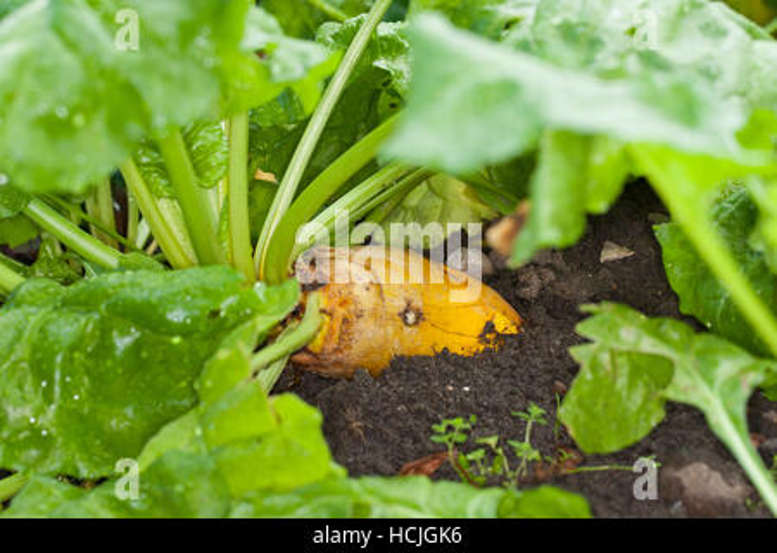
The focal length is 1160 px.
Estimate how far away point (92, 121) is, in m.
0.558
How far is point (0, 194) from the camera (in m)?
0.773
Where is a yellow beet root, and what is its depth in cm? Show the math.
Location: (396, 310)
Endpoints: (322, 306), (520, 318)
Size in pixels = sqrt((520 - 322)**2 + (318 - 306)**2) = 198 px
True size ~ 14.0 cm
Distance = focal length * true size / size in pixels = 1160 * 14.0 / 198 = 82.0 cm
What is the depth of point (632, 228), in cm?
87.3
